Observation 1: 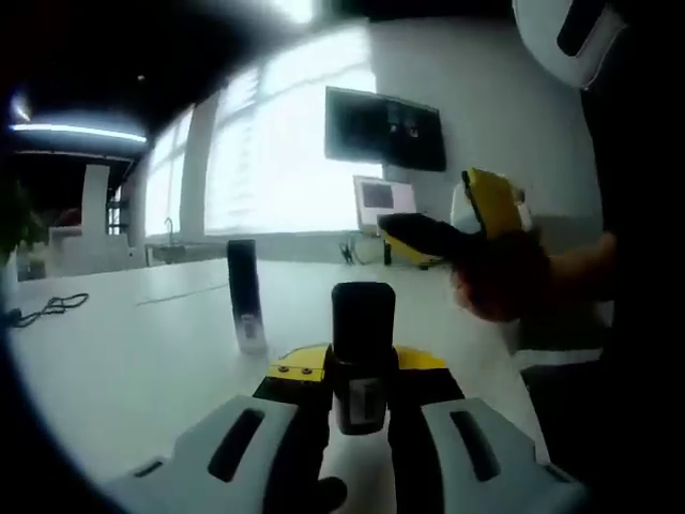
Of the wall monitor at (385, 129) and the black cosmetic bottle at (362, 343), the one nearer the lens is the black cosmetic bottle.
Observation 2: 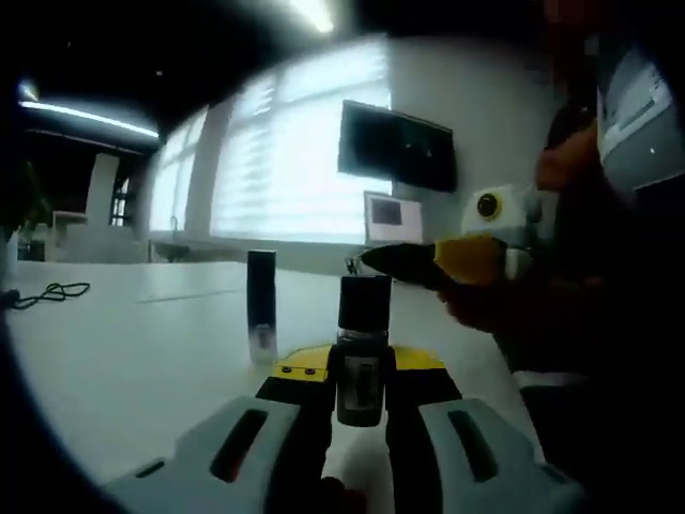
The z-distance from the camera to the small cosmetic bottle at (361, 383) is 94 mm.
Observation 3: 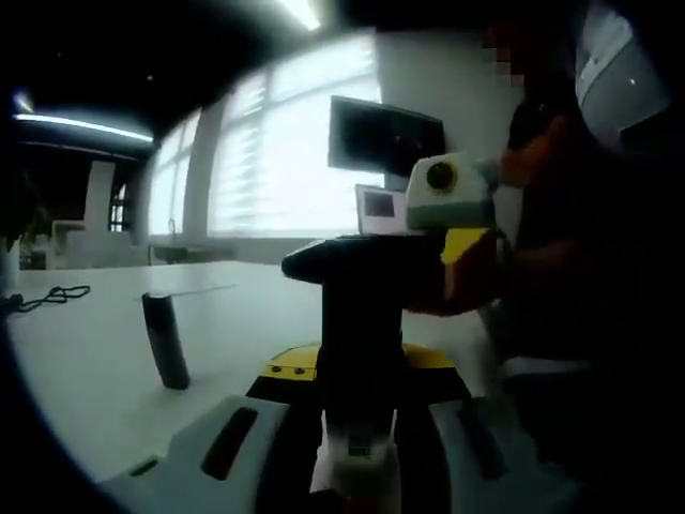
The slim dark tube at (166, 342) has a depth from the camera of 123 mm.
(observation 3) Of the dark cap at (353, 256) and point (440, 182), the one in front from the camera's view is the dark cap at (353, 256).
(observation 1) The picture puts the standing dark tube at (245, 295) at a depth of 204 mm.
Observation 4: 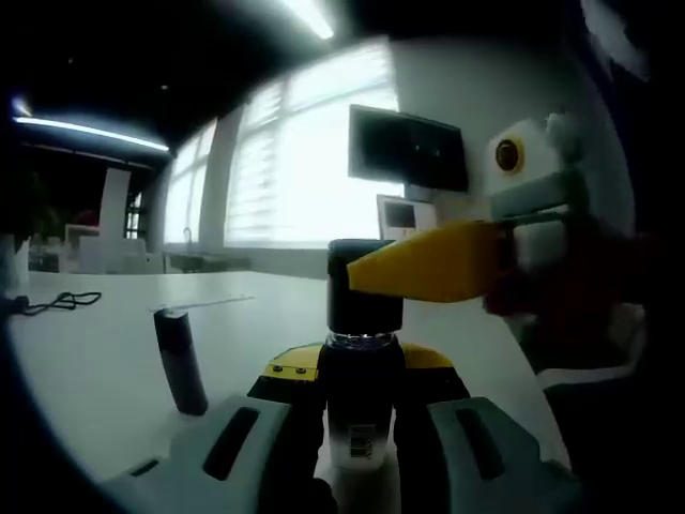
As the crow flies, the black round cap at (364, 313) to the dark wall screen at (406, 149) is 1049 mm.
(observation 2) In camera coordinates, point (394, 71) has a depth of 1258 mm.
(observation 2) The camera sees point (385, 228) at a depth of 1045 mm.
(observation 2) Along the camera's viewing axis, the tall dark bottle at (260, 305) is 212 mm out.
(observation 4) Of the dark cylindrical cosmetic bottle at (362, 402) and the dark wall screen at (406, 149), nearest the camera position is the dark cylindrical cosmetic bottle.
